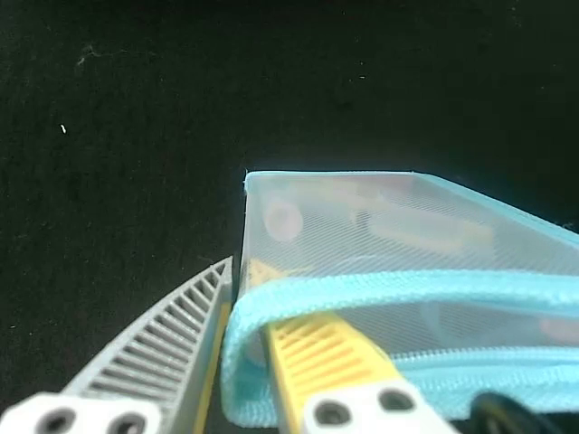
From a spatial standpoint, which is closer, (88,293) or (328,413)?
(328,413)

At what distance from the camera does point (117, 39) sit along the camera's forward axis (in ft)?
1.124

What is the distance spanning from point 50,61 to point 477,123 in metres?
0.347

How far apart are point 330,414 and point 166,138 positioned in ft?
0.918

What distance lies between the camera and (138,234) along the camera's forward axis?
30.4 centimetres

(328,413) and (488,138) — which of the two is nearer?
(328,413)

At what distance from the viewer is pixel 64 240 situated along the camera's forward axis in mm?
304

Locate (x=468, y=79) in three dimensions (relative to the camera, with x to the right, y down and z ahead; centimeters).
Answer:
(15.2, -10.7, 33.3)

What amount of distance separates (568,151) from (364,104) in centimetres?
16.2

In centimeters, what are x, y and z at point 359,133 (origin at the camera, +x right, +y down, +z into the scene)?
(6.2, -6.1, 31.9)

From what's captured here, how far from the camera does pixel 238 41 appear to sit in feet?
1.123

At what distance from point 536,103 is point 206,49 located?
269mm

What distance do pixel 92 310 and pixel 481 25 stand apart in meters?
0.378

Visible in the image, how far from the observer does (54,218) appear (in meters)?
0.308

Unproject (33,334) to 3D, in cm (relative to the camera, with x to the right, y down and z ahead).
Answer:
(-16.9, 8.5, 28.5)

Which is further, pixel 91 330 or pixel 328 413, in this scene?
pixel 91 330

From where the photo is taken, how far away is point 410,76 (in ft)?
1.095

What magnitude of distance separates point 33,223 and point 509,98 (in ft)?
1.244

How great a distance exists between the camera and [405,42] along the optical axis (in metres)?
0.341

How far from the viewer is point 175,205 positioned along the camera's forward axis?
0.309 metres

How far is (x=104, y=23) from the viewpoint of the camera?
1.138 ft
